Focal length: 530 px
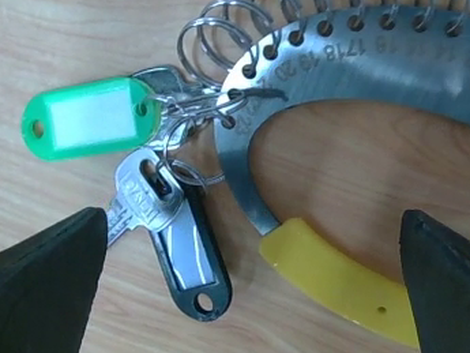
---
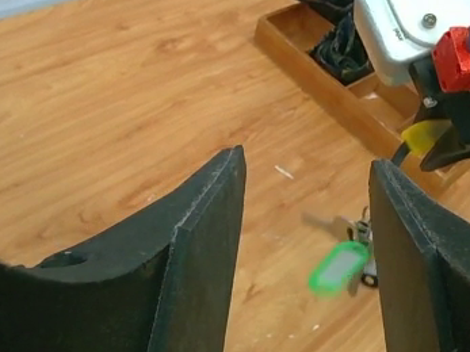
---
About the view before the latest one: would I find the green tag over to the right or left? left
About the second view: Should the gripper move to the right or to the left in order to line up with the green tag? right
